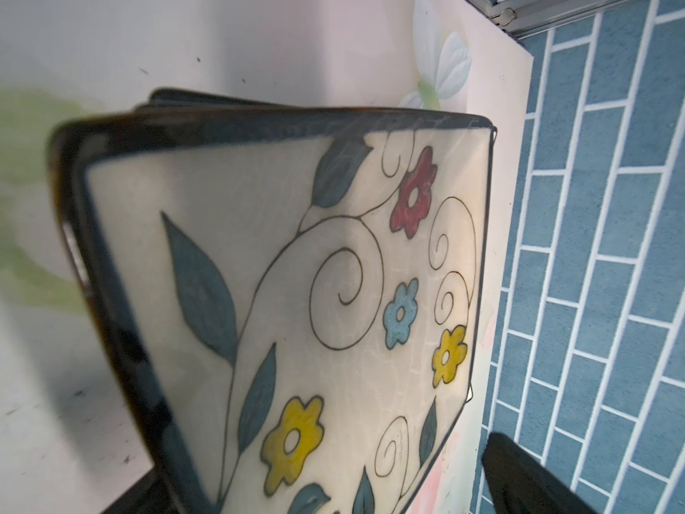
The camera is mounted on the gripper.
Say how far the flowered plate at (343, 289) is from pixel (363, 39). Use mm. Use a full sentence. A straight line from the flowered plate at (343, 289) to pixel (363, 39) would be 121 mm long.
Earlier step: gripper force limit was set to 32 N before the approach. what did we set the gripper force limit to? It was set to 32 N.
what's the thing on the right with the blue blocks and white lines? It's a surface with a blue brick or tile pattern.
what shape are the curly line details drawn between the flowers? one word Spiral
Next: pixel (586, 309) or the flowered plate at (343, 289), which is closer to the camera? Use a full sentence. Of pixel (586, 309) and the flowered plate at (343, 289), the one in front from the camera's view is the flowered plate at (343, 289).
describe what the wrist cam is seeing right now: A cream dish with a dark rim, painted with flowers, leaves and curling vines, fills most of the view. It sits on a pale surface with a faded floral print, and there's a blue brick pattern with white lines along the right. Dark, blurry gripper parts show at the bottom edge.
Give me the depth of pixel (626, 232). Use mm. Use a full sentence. The image puts pixel (626, 232) at a depth of 327 mm.
